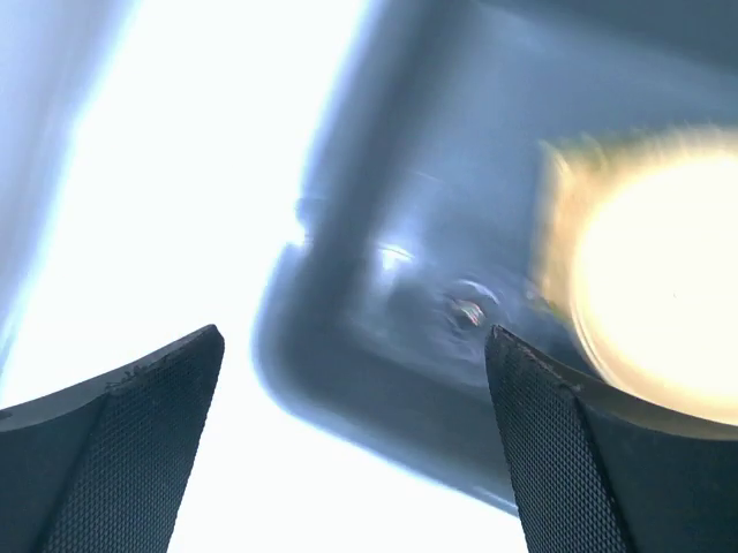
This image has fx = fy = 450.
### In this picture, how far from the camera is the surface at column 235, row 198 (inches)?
Close to 17.1 in.

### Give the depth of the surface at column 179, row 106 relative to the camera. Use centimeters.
Close to 44.3 cm.

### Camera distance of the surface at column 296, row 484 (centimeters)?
Roughly 43.0 cm.

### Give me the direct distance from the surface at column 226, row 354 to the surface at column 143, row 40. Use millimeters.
Roughly 325 mm.

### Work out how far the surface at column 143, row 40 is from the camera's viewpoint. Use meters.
Roughly 0.450 m from the viewpoint.

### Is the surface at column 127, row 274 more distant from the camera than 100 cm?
Nope

